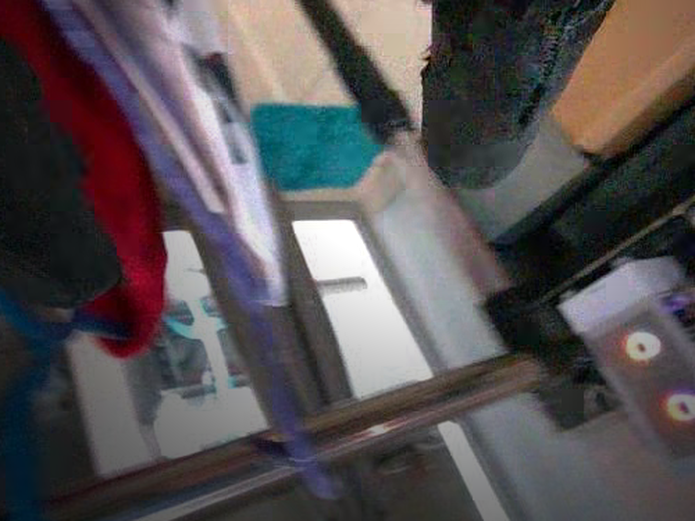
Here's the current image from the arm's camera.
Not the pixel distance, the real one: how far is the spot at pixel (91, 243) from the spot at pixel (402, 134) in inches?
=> 12 inches
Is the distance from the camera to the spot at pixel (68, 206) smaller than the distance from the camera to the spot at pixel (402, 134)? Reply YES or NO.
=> YES
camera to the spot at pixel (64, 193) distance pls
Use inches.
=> 3 inches
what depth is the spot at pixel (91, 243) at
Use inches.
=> 4 inches
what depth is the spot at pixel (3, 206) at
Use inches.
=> 3 inches
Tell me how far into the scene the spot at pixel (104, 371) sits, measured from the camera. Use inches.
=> 29 inches
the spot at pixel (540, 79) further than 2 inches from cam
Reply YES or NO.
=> YES
